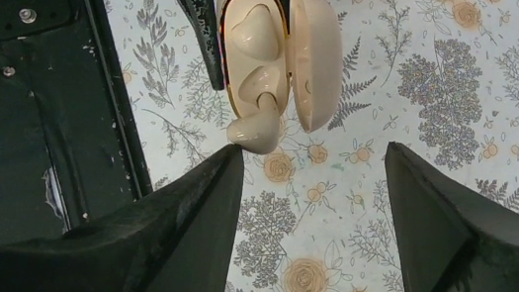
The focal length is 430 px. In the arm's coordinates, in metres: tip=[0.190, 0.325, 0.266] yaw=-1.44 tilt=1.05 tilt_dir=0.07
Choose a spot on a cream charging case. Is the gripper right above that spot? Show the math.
Cream charging case: pixel (282, 57)
Spot straight below the gripper: (289, 166)
Offset right in the image ≈ -0.012 m
Offset up in the image ≈ 0.034 m
Image right, in the arm's axes = (cos(yaw), sin(yaw)) = (cos(-1.44), sin(-1.44)) = (0.130, -0.991)
Image up, in the arm's axes = (-sin(yaw), cos(yaw)) = (0.991, 0.130)
Move = offset right × image right + offset up × image up = -0.012 × (0.130, -0.991) + 0.034 × (0.991, 0.130) = (0.032, 0.016) m
Target = tip + move = (0.190, 0.325) + (0.032, 0.016) = (0.222, 0.341) m
Length of the move = √(0.032² + 0.016²) = 0.036 m
Lined up (within 0.02 m)? 0.036 ≥ 0.02, so no
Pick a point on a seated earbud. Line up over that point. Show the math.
Seated earbud: pixel (252, 130)
Spot straight below the gripper: (289, 166)
Offset right in the image ≈ -0.021 m
Offset up in the image ≈ 0.008 m
Image right, in the arm's axes = (cos(yaw), sin(yaw)) = (cos(-1.44), sin(-1.44)) = (0.130, -0.991)
Image up, in the arm's axes = (-sin(yaw), cos(yaw)) = (0.991, 0.130)
Move = offset right × image right + offset up × image up = -0.021 × (0.130, -0.991) + 0.008 × (0.991, 0.130) = (0.005, 0.022) m
Target = tip + move = (0.190, 0.325) + (0.005, 0.022) = (0.195, 0.347) m
Length of the move = √(0.005² + 0.022²) = 0.023 m
Lined up before the move (within 0.02 m)? 0.023 ≥ 0.02, so no
